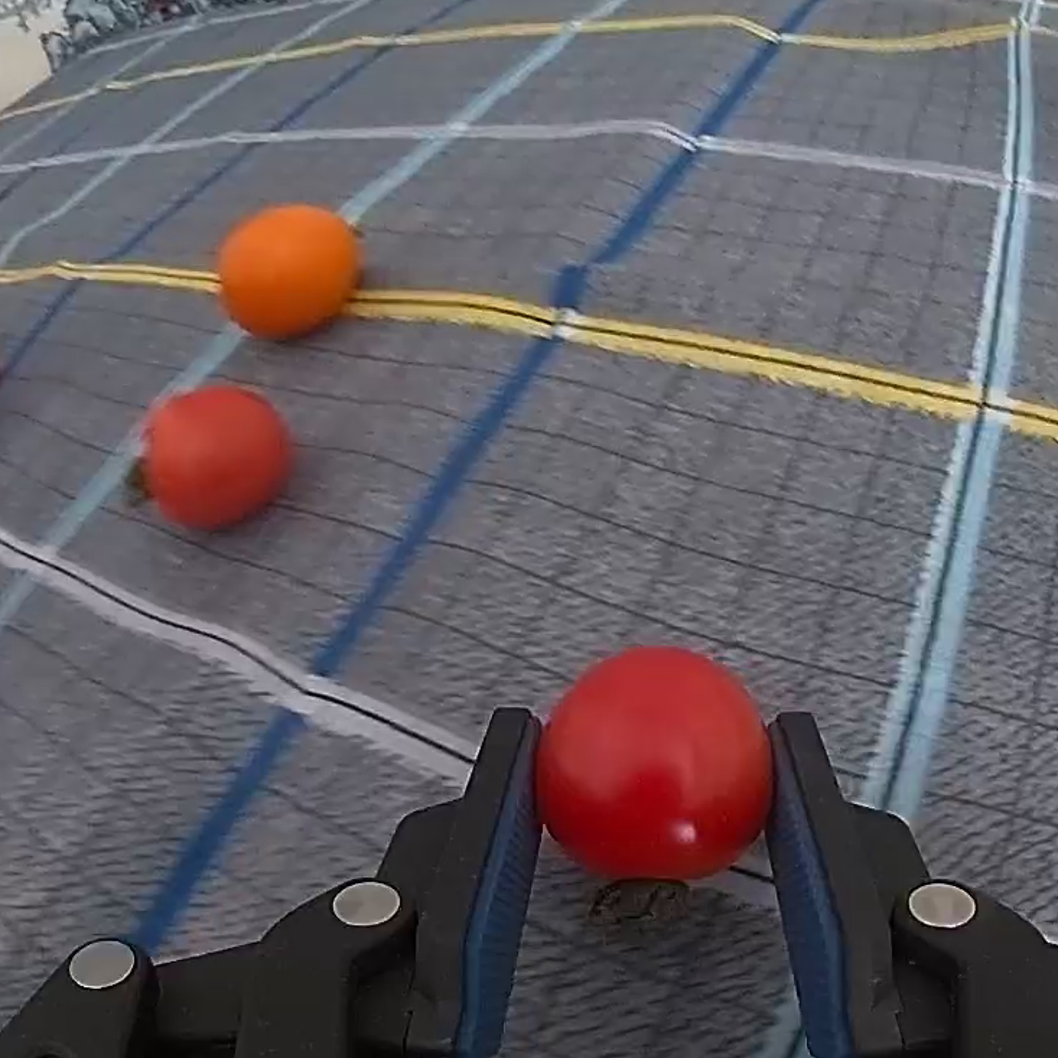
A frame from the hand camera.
- In which direction, rightward or leftward from the camera, would a sideways sweep of the orange at (287, 270) bring it into contact with the red tomato at (653, 783)?
- Rightward.
- Sweeping your eyes across this photo in one direction, from which side, left or right, should you start so that the red tomato at (653, 783) is seen before the orange at (287, 270)?
- Right.
- If the robot collected items in top-down order as shown in the photo, which of the red tomato at (653, 783) or the orange at (287, 270) would be collected earlier?
- The orange.
- Sorting by position in the frame with the lowest in the image listed first, which of the orange at (287, 270) or the red tomato at (653, 783) comes first?
- The red tomato.
